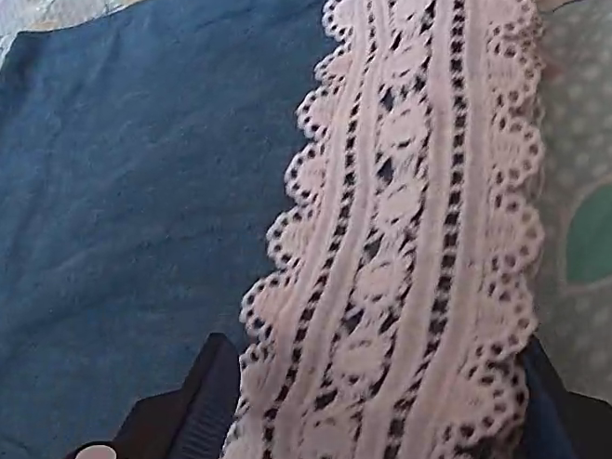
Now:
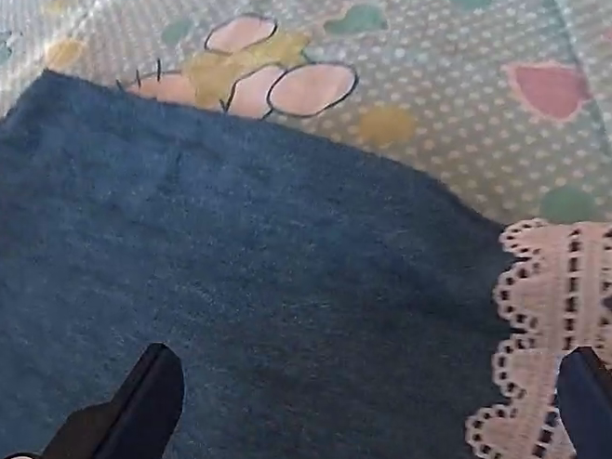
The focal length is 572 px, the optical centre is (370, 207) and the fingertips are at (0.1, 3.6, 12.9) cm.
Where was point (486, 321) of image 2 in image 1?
[320, 44]
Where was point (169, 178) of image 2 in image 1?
[113, 51]
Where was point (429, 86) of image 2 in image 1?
out of view
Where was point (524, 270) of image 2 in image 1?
out of view
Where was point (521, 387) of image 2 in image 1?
[340, 75]
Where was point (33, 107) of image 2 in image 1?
[16, 61]
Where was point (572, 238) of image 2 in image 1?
out of view
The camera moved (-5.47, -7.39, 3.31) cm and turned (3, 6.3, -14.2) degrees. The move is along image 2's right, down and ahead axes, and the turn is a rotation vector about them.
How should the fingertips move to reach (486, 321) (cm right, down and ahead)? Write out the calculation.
Match in image 1: (320, 44)
Lens distortion: small
Corrected for the turn = (320, 44) rotated by (-3, -6.3, 14.2) degrees = (296, 59)
Disparity in y = 59 - 321 = -262 px
Pixels from centre = 59 - 207 = -148 px
Depth = (focal length * move down - pixels from centre * move ahead) / disparity = (572 * (-7.39) - (-148) * 3.31) / (-262) = (-4227.08 - (-489.88)) / (-262) = -3737.2 / (-262) = 14.3 cm
Right of the camera: about 3.0 cm
Down from the camera: about 3.0 cm
From the fingertips = (right, down, depth) - fingertips = (3.0, 3.0, 14.3) - (0.1, 3.6, 12.9) = (2.9, -0.6, 1.4) cm
If I closed now, would that point be between the fingertips? no
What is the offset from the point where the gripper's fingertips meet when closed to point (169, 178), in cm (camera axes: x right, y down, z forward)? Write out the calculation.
Match in image 1: (113, 51)
Lens distortion: too large to triangulate
Depth by eye: about 19.5 cm
Right of the camera: about -7.2 cm
Down from the camera: about -1.0 cm
From the fingertips = (right, down, depth) - fingertips = (-7.2, -1.0, 19.5) - (0.1, 3.6, 12.9) = (-7.3, -4.6, 6.6) cm
If I closed now, would that point be between the fingertips? no
